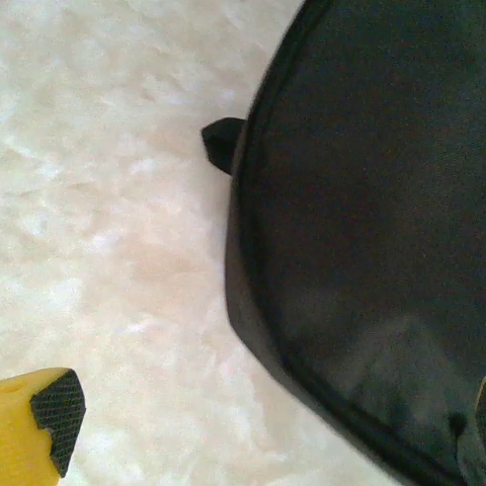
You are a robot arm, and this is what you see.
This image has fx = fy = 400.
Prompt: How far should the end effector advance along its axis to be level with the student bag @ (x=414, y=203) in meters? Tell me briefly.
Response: I'd say 0.101 m.

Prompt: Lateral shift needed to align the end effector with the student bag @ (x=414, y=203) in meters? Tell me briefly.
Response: It comes to 0.061 m right.

